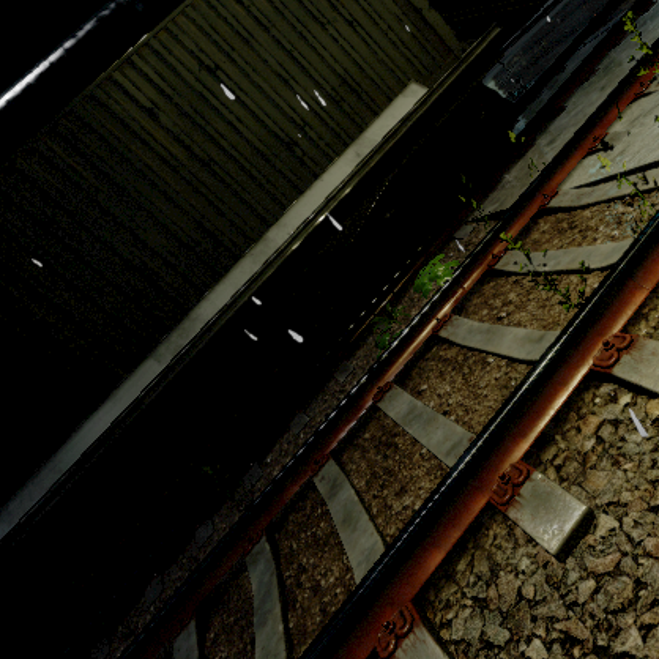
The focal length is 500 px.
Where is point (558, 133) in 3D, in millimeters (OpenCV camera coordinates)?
(2856, -2439, 5852)

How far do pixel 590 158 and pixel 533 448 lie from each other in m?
3.29

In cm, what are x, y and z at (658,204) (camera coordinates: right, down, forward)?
(212, -81, 298)

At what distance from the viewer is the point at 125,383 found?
599cm

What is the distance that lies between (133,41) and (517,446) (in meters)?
9.52

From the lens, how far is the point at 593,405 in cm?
222

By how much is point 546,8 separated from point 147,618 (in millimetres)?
32992

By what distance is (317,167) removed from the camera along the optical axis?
623 centimetres

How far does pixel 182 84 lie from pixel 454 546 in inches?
225

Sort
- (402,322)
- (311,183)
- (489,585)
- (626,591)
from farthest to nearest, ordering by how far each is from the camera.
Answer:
(311,183), (402,322), (489,585), (626,591)

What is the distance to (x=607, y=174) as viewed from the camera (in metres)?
3.81

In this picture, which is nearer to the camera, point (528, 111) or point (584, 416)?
point (584, 416)

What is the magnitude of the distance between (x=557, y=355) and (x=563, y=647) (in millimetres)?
1162

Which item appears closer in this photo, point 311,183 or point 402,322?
point 402,322

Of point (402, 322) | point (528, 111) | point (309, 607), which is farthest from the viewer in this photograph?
point (528, 111)

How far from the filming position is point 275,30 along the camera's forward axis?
6.03 meters

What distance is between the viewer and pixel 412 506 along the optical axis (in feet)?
9.48

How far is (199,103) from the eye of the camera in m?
5.99

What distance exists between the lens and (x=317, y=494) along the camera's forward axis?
4.13 m

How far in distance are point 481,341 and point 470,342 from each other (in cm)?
14

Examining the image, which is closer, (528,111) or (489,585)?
(489,585)

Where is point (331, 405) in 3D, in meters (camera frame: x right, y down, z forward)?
(0.06, 0.84, 5.71)

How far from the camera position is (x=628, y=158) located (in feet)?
12.1
